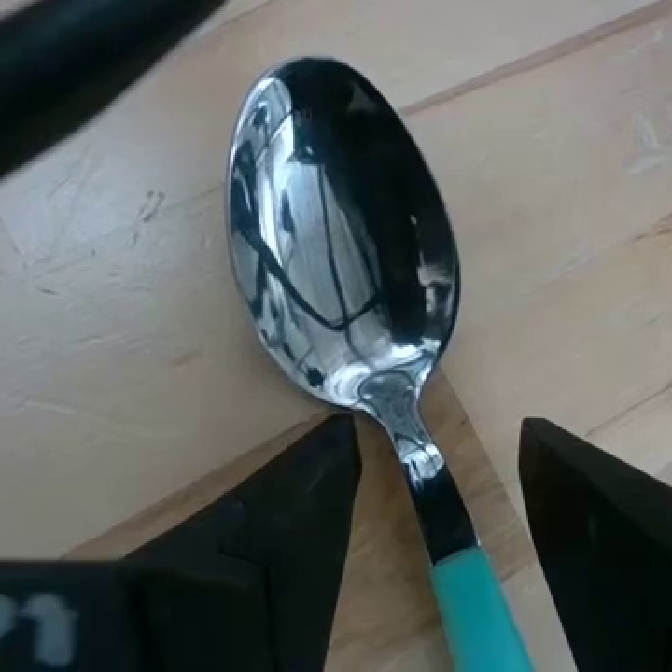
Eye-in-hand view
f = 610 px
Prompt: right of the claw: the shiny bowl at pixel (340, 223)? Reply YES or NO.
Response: NO.

